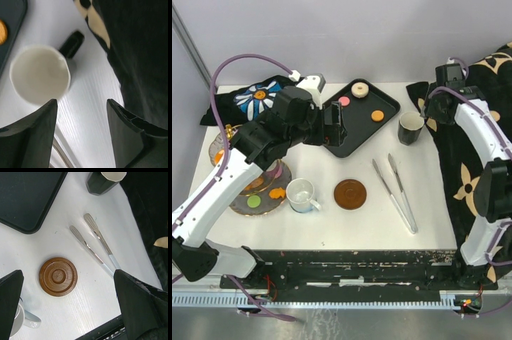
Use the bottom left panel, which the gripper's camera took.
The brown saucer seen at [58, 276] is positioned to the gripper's left.
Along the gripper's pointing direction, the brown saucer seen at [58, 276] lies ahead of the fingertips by 5.9 in.
